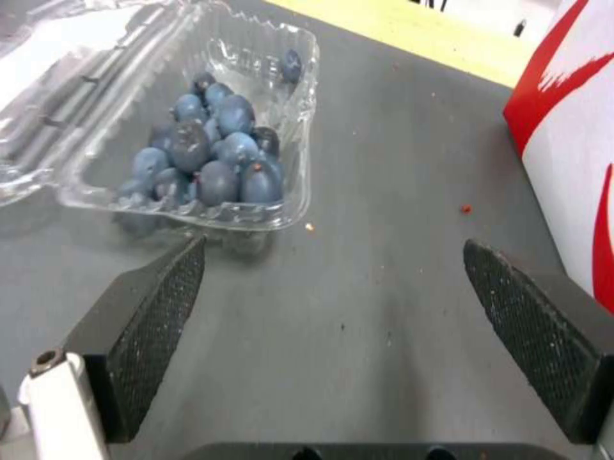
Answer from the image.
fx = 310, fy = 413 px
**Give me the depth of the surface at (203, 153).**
15.0 cm from the camera.

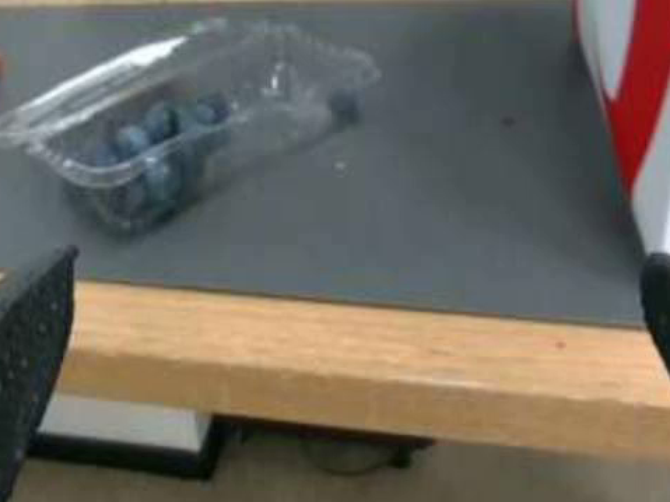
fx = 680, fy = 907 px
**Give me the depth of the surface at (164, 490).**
127.5 cm from the camera.

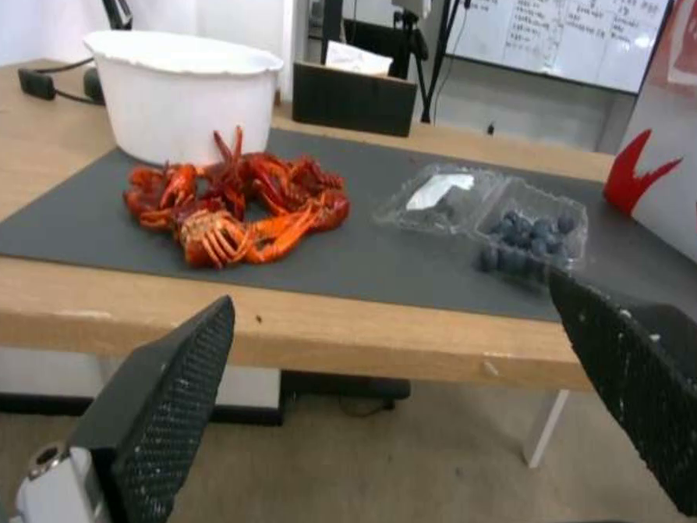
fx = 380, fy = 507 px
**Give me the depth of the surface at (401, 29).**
198.8 cm from the camera.

